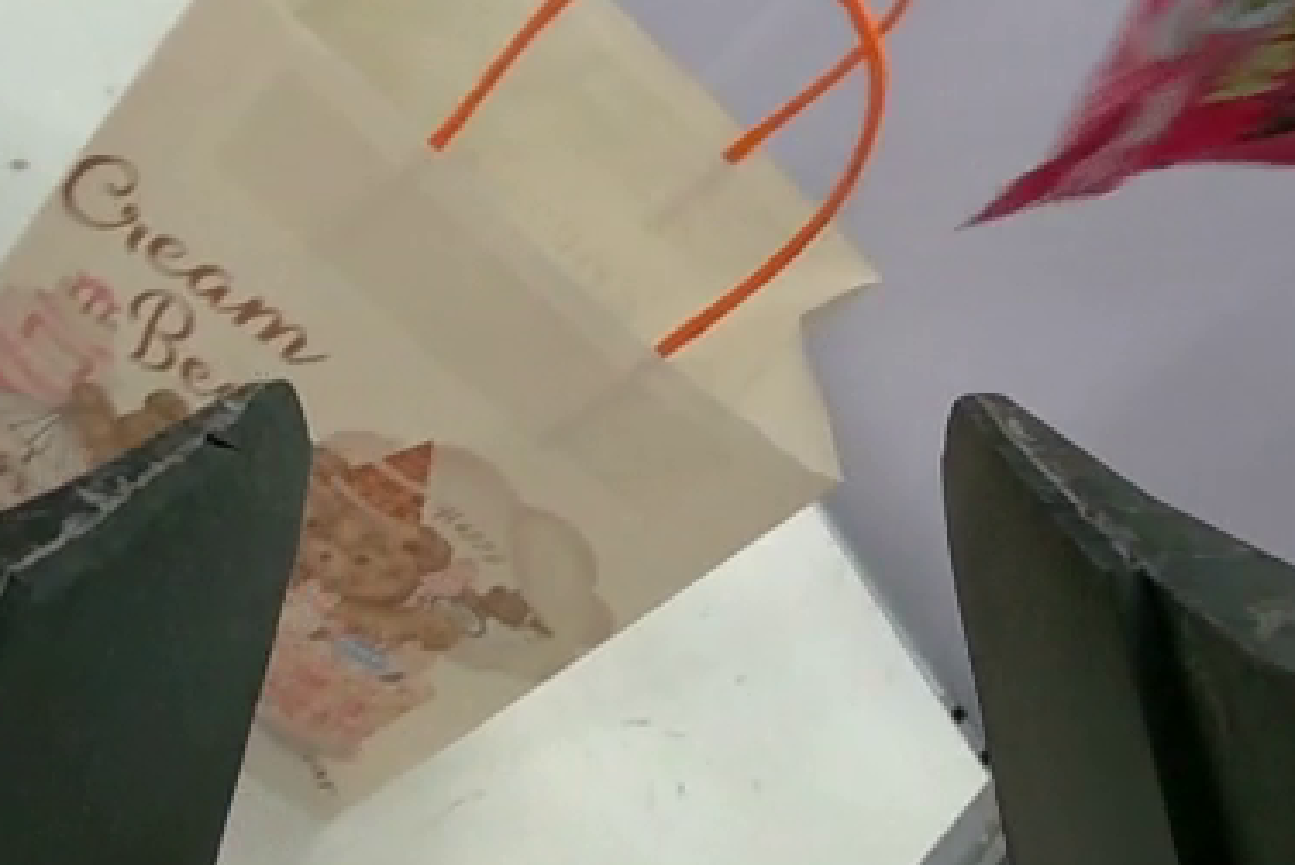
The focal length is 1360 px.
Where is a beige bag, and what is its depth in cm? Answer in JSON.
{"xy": [528, 322], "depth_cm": 34.2}
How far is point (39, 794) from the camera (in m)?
0.09
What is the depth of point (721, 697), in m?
0.68
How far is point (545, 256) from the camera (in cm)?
33.0
